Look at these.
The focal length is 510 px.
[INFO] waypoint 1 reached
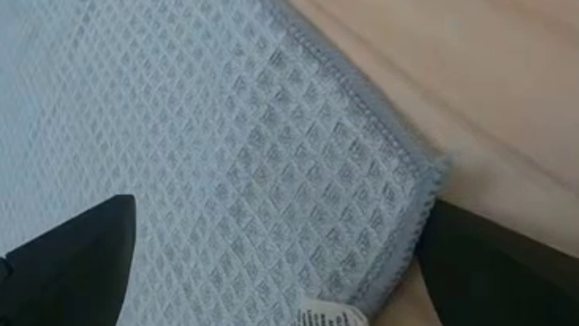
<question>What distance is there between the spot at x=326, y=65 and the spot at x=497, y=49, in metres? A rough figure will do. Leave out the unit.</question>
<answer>0.04</answer>
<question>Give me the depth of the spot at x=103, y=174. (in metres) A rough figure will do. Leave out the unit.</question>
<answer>0.20</answer>
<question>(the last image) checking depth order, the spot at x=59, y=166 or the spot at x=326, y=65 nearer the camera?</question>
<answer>spot at x=326, y=65</answer>
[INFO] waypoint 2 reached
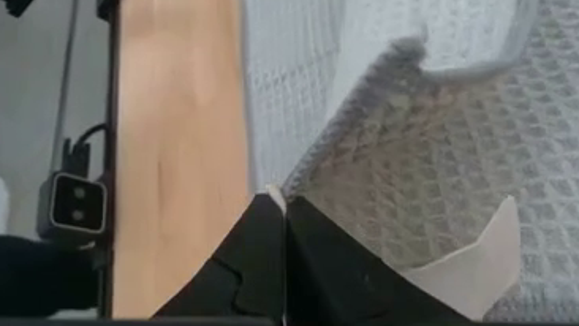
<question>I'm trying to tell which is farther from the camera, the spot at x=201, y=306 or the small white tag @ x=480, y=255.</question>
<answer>small white tag @ x=480, y=255</answer>
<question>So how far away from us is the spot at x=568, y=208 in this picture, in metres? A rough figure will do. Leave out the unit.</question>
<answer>0.18</answer>
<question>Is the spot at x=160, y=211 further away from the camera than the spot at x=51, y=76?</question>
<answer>No.</answer>
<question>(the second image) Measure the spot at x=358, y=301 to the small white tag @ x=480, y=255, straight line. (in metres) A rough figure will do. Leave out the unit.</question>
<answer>0.12</answer>
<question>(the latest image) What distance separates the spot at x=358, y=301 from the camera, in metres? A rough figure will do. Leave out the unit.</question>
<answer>0.07</answer>
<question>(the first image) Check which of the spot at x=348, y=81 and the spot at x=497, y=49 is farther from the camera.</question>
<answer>spot at x=348, y=81</answer>
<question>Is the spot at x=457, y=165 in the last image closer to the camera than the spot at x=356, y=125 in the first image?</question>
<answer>No.</answer>
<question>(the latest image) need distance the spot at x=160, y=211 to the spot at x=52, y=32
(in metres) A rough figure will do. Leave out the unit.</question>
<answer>2.72</answer>
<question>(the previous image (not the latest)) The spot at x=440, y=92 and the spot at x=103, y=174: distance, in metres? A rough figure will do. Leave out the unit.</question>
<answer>0.14</answer>
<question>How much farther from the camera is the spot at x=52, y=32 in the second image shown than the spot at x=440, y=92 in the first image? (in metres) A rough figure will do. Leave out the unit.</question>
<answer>2.57</answer>
